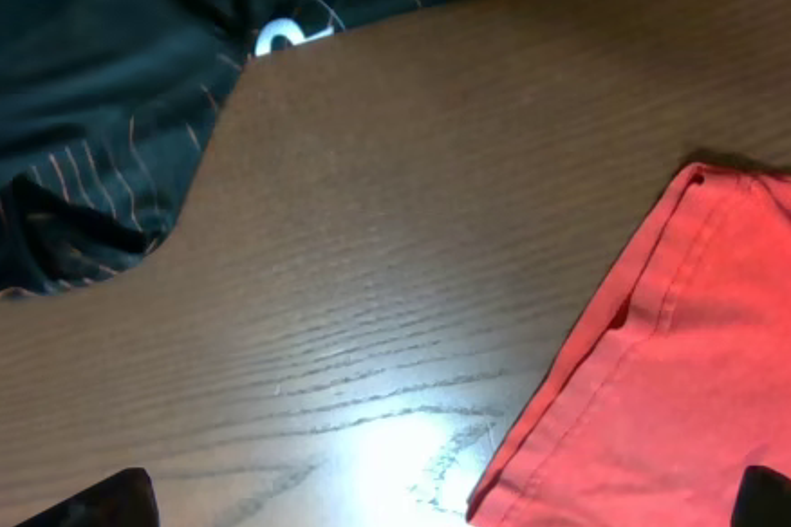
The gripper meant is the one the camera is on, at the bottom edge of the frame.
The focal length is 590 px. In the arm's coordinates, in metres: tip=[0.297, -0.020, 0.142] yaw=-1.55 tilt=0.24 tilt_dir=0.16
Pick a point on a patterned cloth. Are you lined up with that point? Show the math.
Patterned cloth: at (42, 120)
Going straight down, the gripper lands at: (455, 315)
Offset right in the picture ~ -0.168 m
Offset up in the picture ~ 0.079 m
Picture right, in the arm's axes = (cos(yaw), sin(yaw)) = (cos(-1.55), sin(-1.55)) = (0.021, -1.000)
Picture up, in the arm's axes = (-sin(yaw), cos(yaw)) = (1.000, 0.021)
Move = offset right * picture right + offset up * picture up = -0.168 * (0.021, -1.000) + 0.079 * (1.000, 0.021) = (0.075, 0.170) m
New position = tip + move = (0.297, -0.020) + (0.075, 0.170) = (0.372, 0.150) m
Distance to move = sqrt(0.075**2 + 0.170**2) = 0.186 m
Lined up (within 0.02 m)? 0.186 >= 0.02, so no
